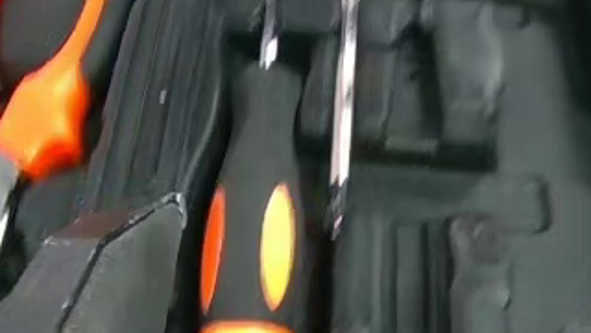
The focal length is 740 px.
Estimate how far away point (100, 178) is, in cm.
17.3
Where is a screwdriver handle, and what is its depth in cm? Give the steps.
Position in the image: (253, 263)
Edge pixels: (207, 222), (303, 222)
Apparent size = 303 - 207 = 96 px
Actual size ≈ 2.3 cm
Depth = focal length × actual size / apparent size = 740 × 2.3 / 96 = 17.7 cm
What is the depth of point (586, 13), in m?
0.231
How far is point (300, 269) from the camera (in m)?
0.175
